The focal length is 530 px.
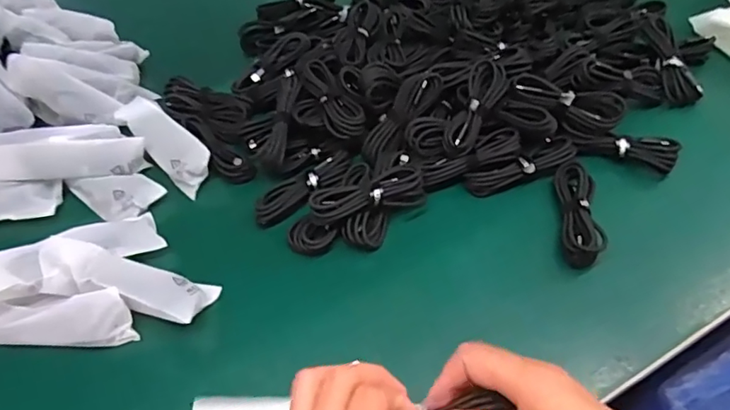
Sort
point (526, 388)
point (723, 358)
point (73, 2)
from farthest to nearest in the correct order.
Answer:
point (73, 2) > point (723, 358) > point (526, 388)

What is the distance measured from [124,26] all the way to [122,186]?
168.1cm

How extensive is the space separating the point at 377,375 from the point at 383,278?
0.193 metres

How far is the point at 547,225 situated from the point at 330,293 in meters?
0.210

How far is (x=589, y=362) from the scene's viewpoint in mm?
418

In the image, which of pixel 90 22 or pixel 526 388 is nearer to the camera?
pixel 526 388

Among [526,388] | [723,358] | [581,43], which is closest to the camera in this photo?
[526,388]

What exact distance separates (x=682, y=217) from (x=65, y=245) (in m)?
0.550

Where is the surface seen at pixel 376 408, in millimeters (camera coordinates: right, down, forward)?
(6, 105, 273)

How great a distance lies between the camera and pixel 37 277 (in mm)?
451

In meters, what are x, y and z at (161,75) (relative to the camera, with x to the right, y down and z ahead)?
(-0.793, -0.503, 2.077)

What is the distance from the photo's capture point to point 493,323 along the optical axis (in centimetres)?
45.6

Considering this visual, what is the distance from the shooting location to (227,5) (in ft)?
7.147

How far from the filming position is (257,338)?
465 millimetres

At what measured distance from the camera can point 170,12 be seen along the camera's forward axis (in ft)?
6.676

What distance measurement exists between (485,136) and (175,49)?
1.904 meters

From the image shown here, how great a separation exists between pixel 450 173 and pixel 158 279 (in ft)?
0.944

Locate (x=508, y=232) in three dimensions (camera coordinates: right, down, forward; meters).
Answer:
(0.132, 0.025, 0.489)

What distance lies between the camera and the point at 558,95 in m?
0.532

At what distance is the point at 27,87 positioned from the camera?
2.049 feet

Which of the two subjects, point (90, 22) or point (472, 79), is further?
point (90, 22)

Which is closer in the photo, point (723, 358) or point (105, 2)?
point (723, 358)

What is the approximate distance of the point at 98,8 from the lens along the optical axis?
6.091 feet
